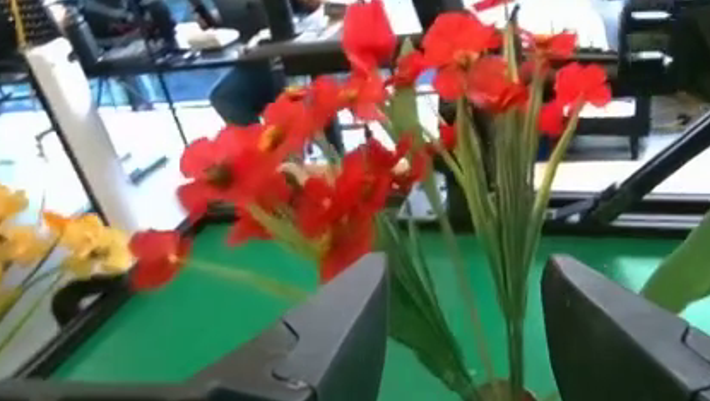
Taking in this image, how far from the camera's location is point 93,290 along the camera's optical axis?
668 millimetres

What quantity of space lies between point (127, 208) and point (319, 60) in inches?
65.71

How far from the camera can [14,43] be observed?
7.601 feet

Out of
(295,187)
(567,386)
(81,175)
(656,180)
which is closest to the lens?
(567,386)

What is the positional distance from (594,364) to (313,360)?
4.1 centimetres

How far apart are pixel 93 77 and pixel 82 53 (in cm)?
11.0

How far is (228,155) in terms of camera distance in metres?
0.239

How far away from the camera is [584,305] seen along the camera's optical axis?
79mm

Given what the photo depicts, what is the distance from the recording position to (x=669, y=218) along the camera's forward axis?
0.568m

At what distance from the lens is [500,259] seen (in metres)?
0.297

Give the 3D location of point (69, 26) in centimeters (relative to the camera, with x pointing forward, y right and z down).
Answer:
(234.6, -114.7, -70.5)

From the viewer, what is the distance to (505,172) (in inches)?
11.49

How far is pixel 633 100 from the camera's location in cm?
34.2

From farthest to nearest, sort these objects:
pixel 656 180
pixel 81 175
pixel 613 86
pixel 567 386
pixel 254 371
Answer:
pixel 81 175 > pixel 656 180 > pixel 613 86 > pixel 567 386 > pixel 254 371

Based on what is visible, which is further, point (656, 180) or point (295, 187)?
point (656, 180)

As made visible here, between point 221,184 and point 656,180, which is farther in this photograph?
point 656,180

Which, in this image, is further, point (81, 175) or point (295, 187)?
point (81, 175)

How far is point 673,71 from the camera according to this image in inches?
12.43

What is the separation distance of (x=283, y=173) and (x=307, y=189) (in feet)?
0.039

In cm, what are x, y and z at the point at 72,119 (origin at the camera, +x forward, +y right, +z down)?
(221.4, -106.3, -31.1)

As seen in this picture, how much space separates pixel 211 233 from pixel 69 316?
19.3cm

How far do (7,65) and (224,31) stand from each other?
873 millimetres

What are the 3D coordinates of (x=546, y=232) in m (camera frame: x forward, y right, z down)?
(0.611, 0.218, 0.036)
